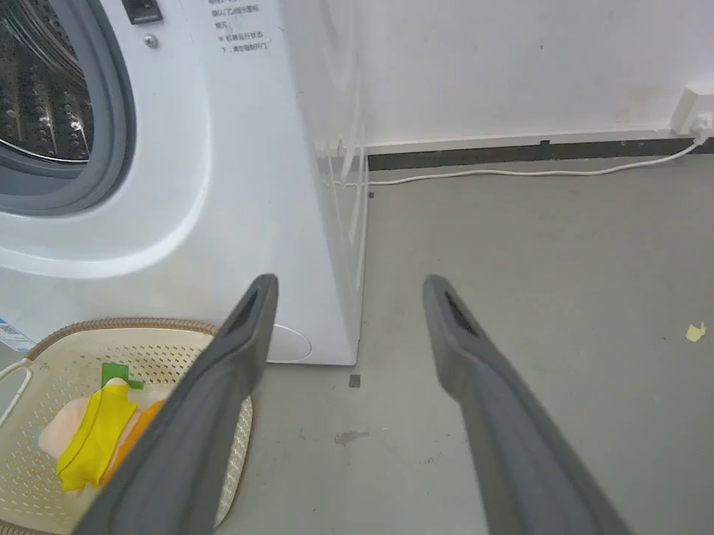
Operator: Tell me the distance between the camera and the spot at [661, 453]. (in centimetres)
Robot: Approximately 44.8 cm.
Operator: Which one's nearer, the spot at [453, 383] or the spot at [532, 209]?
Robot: The spot at [453, 383].
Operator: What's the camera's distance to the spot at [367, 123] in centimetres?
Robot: Approximately 81.2 cm.
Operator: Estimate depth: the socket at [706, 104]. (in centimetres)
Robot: Approximately 70.9 cm.
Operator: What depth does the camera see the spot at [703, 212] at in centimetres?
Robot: Approximately 69.5 cm.
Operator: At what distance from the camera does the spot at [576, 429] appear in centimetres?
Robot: Approximately 47.5 cm.
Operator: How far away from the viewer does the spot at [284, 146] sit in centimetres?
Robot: Approximately 26.7 cm.
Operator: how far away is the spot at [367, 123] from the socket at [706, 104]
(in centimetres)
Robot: Approximately 67.5 cm.
